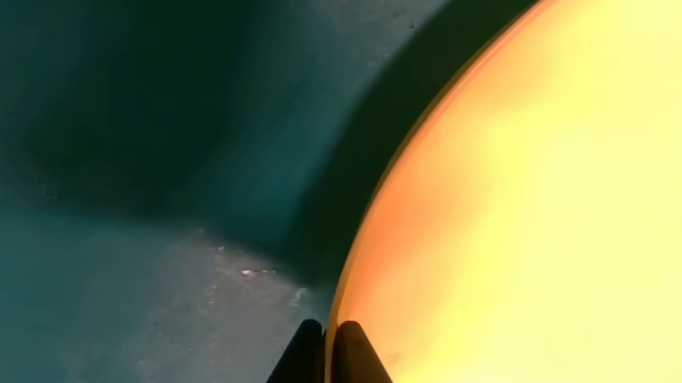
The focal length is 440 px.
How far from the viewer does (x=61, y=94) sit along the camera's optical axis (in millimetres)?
82

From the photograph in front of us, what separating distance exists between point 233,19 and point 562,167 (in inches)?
3.20

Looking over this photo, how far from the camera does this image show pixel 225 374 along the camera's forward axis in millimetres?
117

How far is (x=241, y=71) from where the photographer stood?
0.281 ft

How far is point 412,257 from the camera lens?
0.109 meters

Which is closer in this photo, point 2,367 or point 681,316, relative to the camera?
point 2,367

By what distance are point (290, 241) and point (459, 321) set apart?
2.08 inches

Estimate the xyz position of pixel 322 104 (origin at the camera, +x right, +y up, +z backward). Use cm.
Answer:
(-0.4, 1.8, -9.1)

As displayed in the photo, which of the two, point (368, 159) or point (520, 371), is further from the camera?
point (520, 371)

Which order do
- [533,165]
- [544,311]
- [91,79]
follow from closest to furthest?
[91,79] → [533,165] → [544,311]

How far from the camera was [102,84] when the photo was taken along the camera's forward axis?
83 mm

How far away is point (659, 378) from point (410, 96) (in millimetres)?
131

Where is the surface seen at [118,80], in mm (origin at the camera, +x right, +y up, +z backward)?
(-43, 21, -83)

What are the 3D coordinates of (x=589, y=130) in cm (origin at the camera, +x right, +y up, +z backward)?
(5.8, 1.4, -10.3)

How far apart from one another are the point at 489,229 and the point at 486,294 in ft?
0.066

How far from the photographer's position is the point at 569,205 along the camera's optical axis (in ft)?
0.363

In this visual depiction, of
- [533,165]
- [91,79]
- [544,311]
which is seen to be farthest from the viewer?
[544,311]

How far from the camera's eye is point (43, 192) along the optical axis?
0.089 m

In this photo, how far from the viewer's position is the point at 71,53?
79 millimetres

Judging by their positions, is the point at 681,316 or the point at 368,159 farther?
the point at 681,316

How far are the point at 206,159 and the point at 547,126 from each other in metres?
0.076

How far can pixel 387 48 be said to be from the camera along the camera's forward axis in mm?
89

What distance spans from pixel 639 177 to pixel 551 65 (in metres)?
0.041
